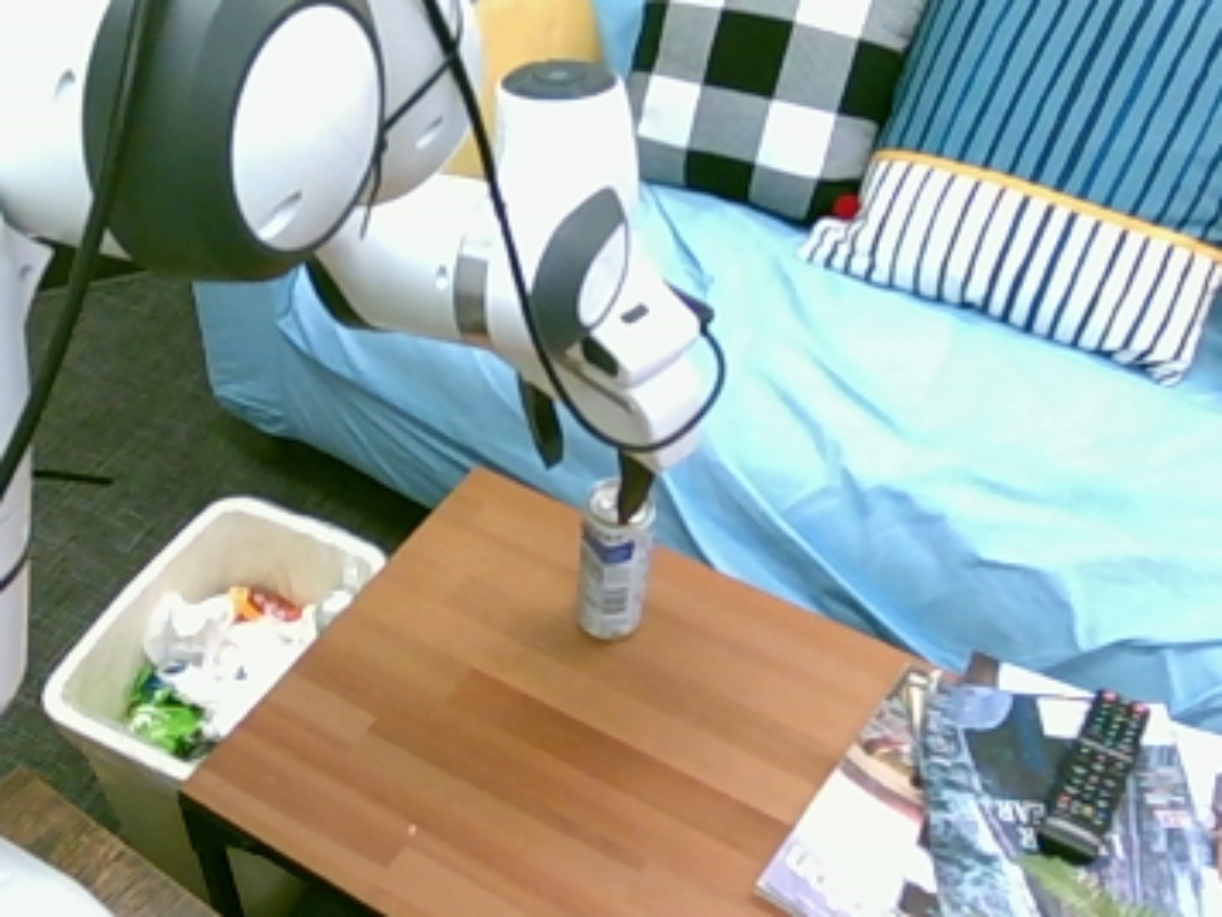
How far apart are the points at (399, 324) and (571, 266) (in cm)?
11.4
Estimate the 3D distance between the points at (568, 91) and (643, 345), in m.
0.17
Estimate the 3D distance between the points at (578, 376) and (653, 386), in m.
0.08
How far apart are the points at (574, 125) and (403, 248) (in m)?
0.12
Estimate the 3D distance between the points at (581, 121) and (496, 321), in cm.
12.3
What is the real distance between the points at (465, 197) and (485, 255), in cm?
4.3
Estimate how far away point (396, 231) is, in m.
0.78
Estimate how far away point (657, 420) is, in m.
0.88
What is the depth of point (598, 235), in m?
0.77
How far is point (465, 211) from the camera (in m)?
0.77
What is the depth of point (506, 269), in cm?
75.7
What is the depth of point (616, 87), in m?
0.79
